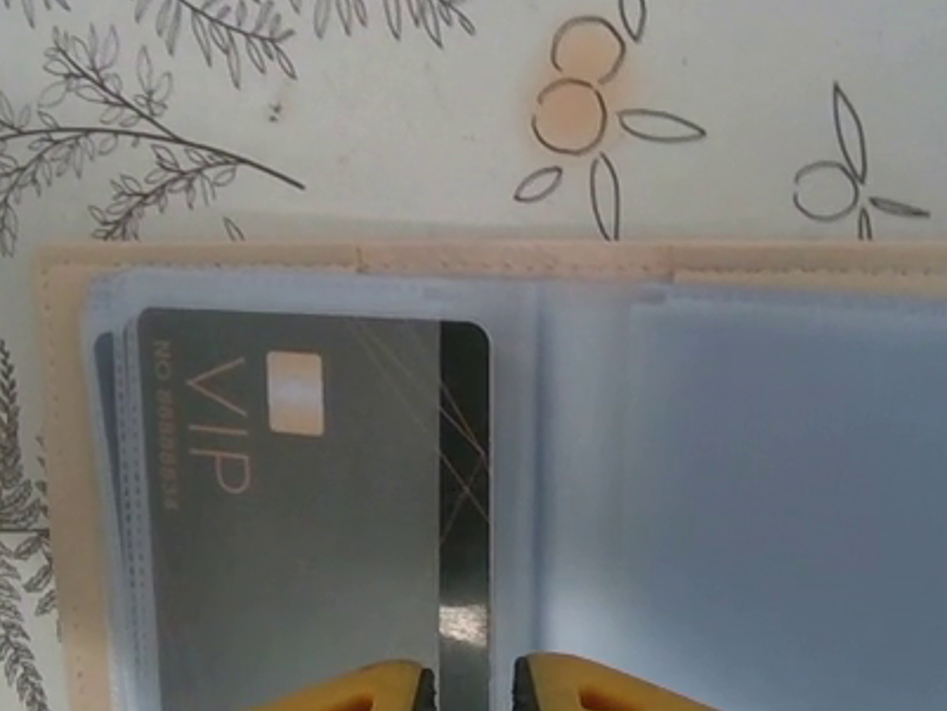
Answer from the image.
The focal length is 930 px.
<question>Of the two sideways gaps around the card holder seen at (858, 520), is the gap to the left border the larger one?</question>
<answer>Yes</answer>
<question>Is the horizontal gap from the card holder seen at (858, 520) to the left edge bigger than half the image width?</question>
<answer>Yes</answer>
